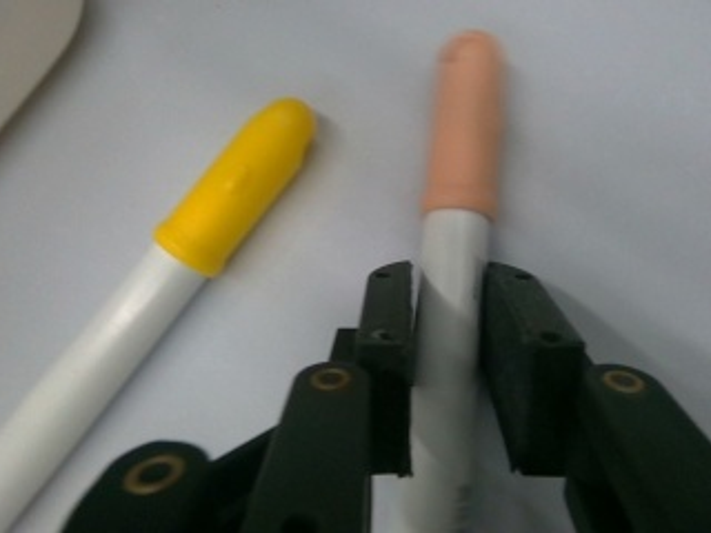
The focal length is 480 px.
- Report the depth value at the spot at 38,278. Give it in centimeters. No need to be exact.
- 14 centimeters
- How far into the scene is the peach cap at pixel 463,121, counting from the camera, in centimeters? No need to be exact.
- 11 centimeters
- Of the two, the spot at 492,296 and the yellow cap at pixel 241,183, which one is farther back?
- the yellow cap at pixel 241,183
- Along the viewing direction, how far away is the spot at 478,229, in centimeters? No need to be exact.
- 9 centimeters
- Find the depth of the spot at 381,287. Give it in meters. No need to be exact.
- 0.09 meters
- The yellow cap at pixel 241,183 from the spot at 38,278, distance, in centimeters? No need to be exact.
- 7 centimeters
